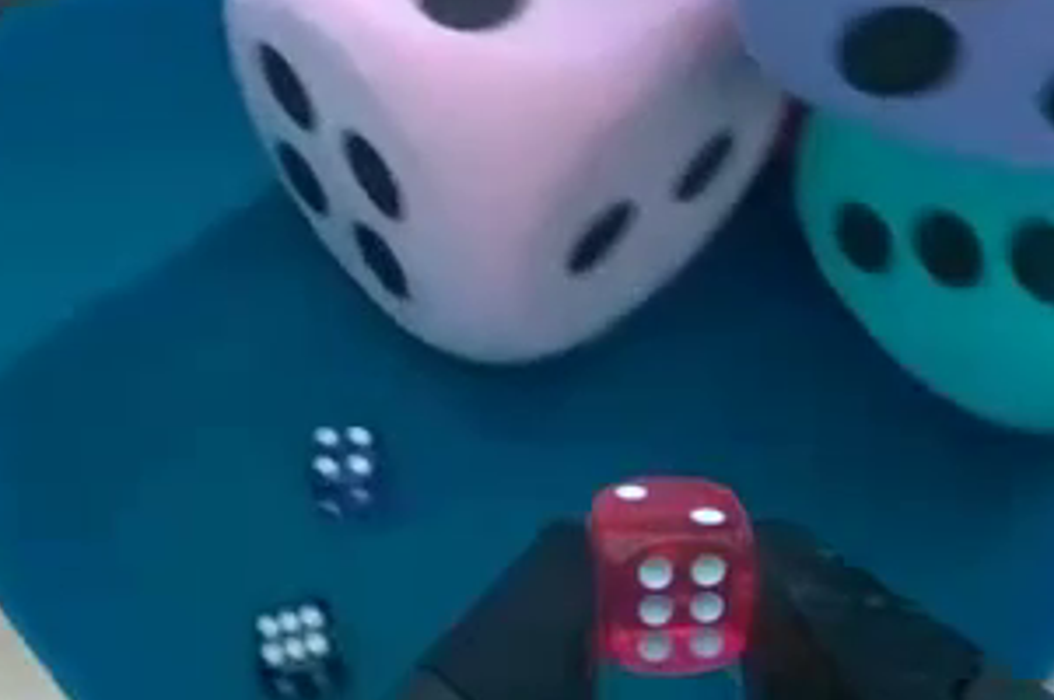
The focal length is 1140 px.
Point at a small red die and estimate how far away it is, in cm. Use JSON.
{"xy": [670, 526], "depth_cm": 9.7}
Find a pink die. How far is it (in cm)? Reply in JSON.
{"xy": [512, 106], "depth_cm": 17.1}
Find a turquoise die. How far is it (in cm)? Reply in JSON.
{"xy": [1027, 281], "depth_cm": 19.8}
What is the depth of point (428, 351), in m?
0.235
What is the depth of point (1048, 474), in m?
0.233
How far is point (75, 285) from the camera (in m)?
0.228
